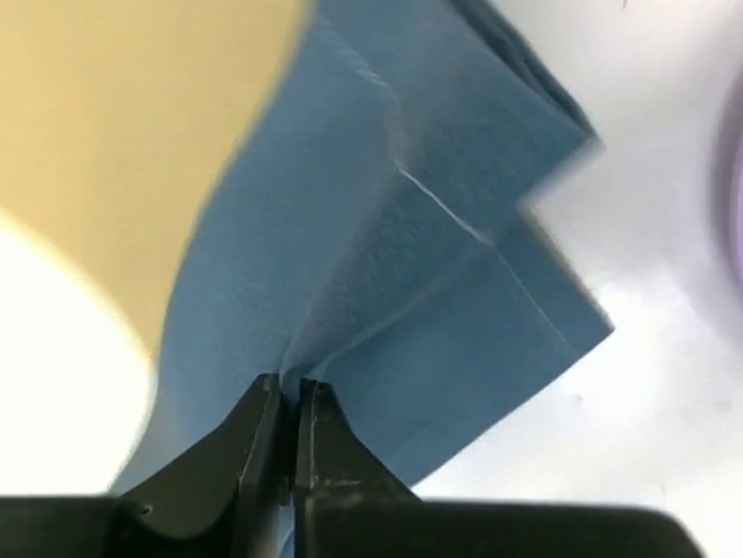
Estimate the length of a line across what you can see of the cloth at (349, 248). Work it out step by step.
Physical size ≈ 16.8 cm
Edges: (217, 189), (581, 353)
Size in pixels = √((581 − 217)² + (353 − 189)²) = 399 px
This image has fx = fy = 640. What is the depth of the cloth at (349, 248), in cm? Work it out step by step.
Distance = focal length × physical size ÷ size in pixels = 640 × 16.8 ÷ 399 = 26.9 cm
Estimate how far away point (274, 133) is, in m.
0.242
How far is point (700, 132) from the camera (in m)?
0.248
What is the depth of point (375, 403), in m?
0.272
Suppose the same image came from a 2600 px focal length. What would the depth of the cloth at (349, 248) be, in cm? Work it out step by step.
Distance = focal length × physical size ÷ size in pixels = 2600 × 16.8 ÷ 399 = 109.5 cm
